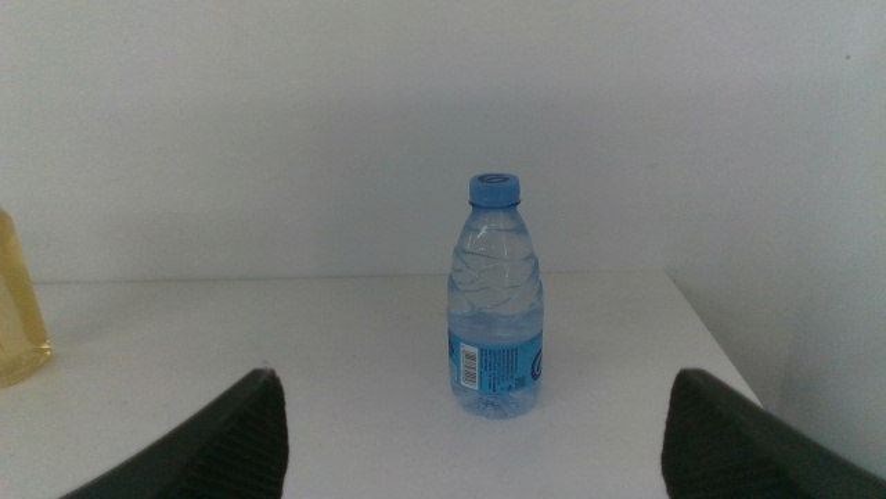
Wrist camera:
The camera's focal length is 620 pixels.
Measure longest side of the bottle @ (496,302). No need to be exact.
16 cm
Looking at the picture, what's the actual width of the bottle @ (496,302)? No need to be exact.
6 cm
Give me the range from the camera to the bottle @ (496,302). No need to be exact.
39 cm
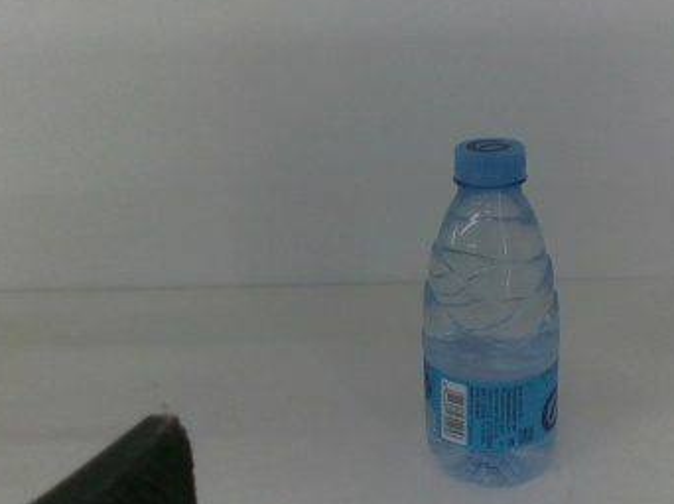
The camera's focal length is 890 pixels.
Give me the range from the camera to the bottle @ (489,298). No need to be exact.
39 cm
